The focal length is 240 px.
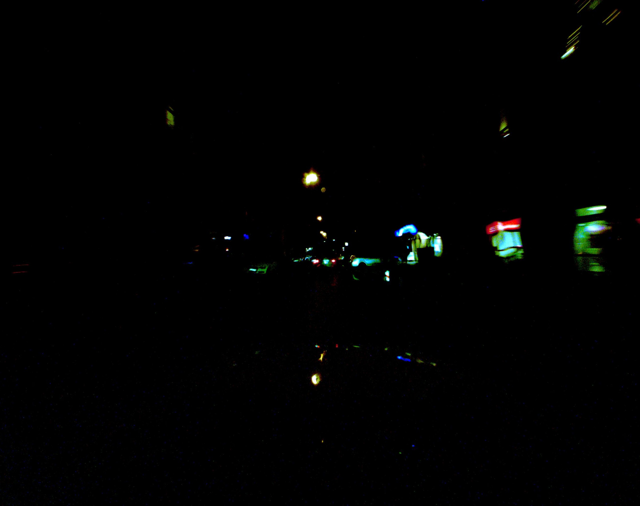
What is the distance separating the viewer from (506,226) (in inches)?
563

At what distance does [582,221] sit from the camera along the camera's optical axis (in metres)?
10.1

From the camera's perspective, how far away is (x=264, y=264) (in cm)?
1786

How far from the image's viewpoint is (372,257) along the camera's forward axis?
2166 cm

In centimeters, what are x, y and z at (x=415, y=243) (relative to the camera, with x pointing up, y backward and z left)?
(84, -2680, -1018)

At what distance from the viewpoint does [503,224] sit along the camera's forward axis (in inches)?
571

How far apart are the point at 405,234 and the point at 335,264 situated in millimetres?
15763

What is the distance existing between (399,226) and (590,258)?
3176cm

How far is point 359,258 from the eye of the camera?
21.7 meters

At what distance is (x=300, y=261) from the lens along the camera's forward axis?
41.2 meters

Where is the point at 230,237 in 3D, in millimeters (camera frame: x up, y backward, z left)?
(1271, -21320, 8372)

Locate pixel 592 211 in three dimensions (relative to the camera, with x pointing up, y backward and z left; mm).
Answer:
(1607, -9735, -10895)

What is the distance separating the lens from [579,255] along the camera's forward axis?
10.2 metres

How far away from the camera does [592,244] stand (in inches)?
394
